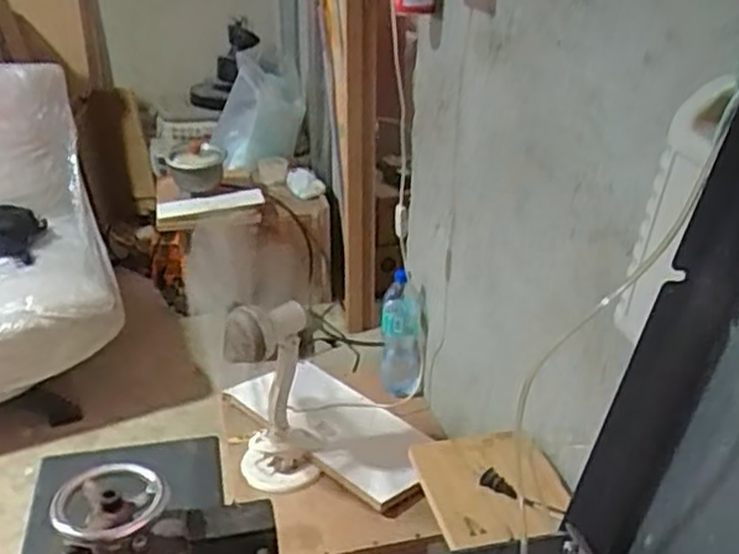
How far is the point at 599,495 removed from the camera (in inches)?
21.27

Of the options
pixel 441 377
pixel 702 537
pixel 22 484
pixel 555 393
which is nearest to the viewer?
pixel 702 537

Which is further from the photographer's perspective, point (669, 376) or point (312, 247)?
point (312, 247)

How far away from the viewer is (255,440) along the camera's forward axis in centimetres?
142.3

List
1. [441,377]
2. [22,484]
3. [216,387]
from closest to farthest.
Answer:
1. [441,377]
2. [22,484]
3. [216,387]

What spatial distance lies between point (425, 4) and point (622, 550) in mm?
946

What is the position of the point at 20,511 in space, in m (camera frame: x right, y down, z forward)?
(-0.839, 0.564, 1.899)

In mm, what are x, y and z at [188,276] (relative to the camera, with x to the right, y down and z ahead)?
(-637, -2, 2785)

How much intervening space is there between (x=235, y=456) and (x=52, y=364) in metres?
0.733

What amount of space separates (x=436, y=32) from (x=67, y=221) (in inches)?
56.58

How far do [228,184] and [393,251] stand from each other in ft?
2.001

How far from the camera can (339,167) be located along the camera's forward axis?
2.646 metres

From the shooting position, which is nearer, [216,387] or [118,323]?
[118,323]

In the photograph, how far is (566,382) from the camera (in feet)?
3.219

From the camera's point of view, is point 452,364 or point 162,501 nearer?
point 162,501

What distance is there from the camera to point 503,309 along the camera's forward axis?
118.8cm

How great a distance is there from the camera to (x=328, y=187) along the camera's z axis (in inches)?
109.54

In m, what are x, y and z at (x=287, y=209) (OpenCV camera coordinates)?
(-0.259, -0.214, 2.500)

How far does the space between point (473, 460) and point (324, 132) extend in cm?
171.7

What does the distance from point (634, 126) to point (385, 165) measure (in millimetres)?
2049

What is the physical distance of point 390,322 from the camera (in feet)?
5.157

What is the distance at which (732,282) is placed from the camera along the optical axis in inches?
18.75

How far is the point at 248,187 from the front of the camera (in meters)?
2.569
